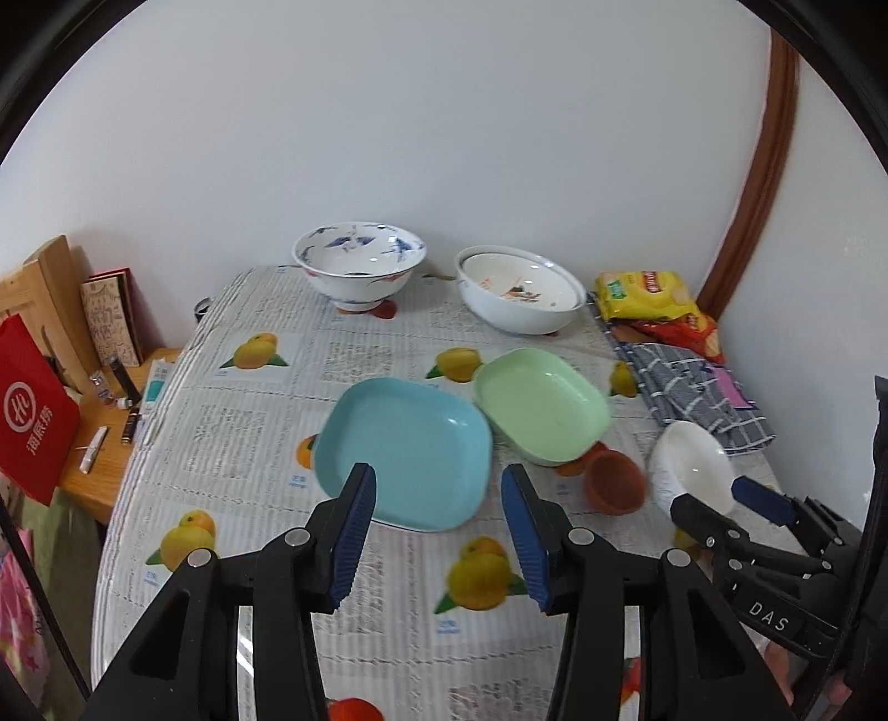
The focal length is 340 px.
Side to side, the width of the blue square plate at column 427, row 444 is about 14.5 cm.
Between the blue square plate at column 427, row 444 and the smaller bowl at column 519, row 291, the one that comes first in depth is the blue square plate.
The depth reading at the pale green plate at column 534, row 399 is 38.3 cm.
